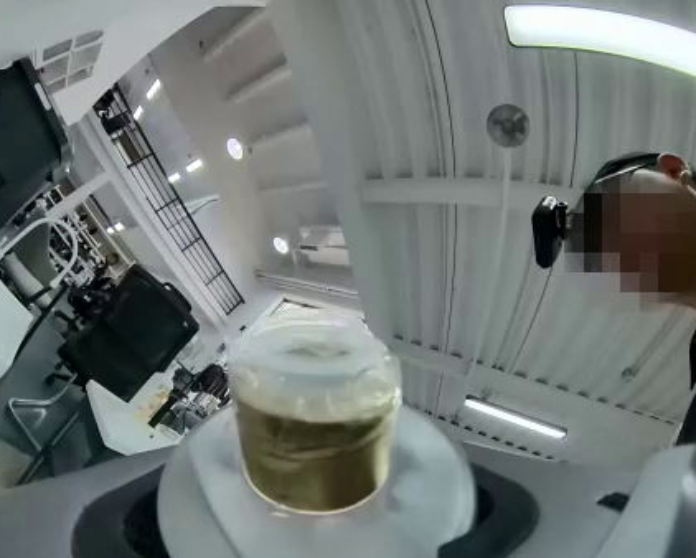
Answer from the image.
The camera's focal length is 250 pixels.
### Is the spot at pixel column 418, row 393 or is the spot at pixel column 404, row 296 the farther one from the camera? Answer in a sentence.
In terms of distance to the camera, between the spot at pixel column 418, row 393 and the spot at pixel column 404, row 296 the larger belongs to the spot at pixel column 418, row 393.

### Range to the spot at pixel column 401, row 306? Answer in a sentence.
Measured from the camera, the spot at pixel column 401, row 306 is 2.57 metres away.

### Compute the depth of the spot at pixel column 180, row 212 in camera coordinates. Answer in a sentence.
The camera sees the spot at pixel column 180, row 212 at a depth of 5.52 metres.

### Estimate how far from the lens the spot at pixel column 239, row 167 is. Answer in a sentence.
From where the picture was taken, the spot at pixel column 239, row 167 is about 6.43 metres away.

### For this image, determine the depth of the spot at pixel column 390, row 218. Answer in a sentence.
Relative to the camera, the spot at pixel column 390, row 218 sits at a depth of 2.02 metres.

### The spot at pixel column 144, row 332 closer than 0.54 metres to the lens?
No.

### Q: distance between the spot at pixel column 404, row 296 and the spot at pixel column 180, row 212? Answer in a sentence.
The direct distance between the spot at pixel column 404, row 296 and the spot at pixel column 180, row 212 works out to 5.99 metres.

